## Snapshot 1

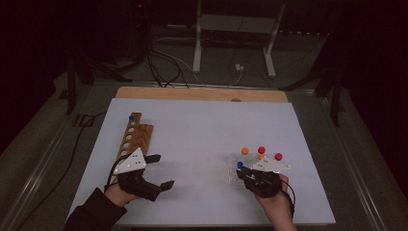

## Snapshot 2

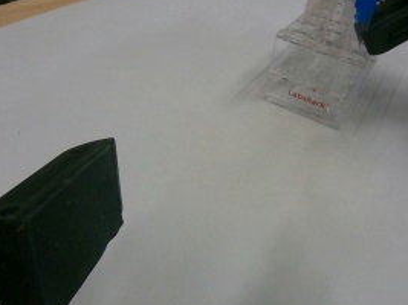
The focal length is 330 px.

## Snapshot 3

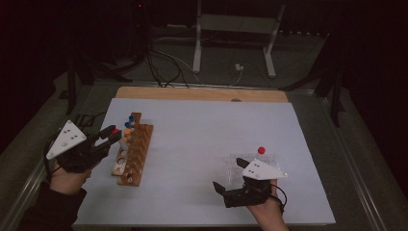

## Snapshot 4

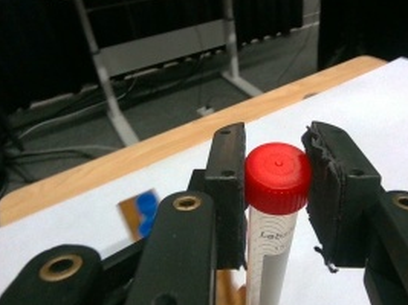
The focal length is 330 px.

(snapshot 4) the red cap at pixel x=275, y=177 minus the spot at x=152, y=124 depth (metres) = -1.700
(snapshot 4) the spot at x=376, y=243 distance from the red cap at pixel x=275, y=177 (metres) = 0.029
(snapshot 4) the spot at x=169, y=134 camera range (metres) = 0.597
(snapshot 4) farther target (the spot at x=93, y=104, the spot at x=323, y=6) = spot at x=93, y=104
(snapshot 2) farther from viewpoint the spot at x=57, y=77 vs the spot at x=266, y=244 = spot at x=57, y=77
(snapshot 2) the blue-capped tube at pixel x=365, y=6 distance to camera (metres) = 0.231
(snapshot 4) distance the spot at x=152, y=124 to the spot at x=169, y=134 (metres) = 1.213
